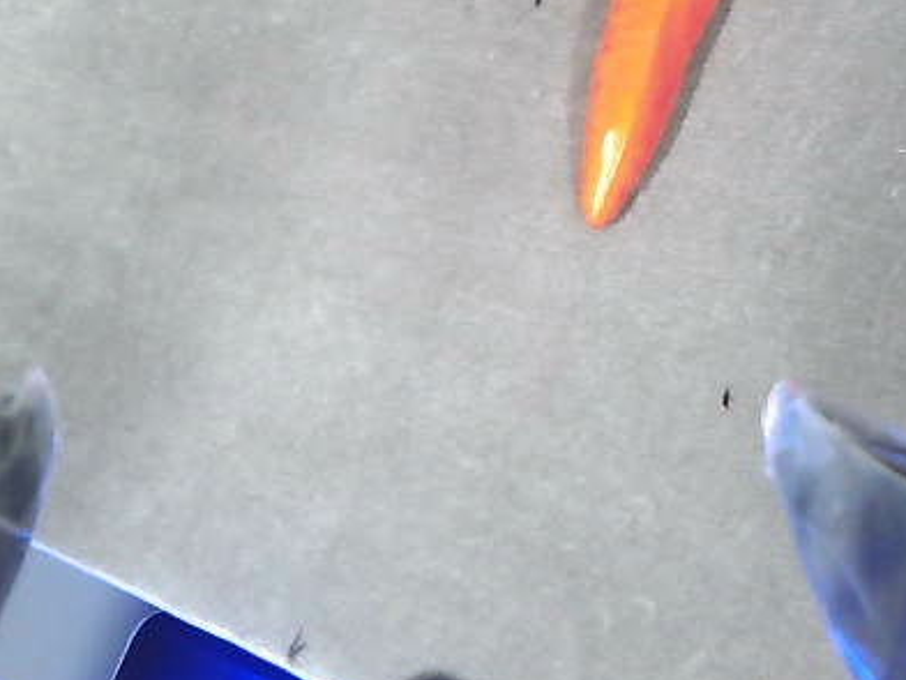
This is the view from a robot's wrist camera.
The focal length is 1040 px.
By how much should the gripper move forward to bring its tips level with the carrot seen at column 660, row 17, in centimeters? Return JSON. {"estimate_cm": 23.2}
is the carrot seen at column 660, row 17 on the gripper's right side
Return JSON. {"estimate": true}
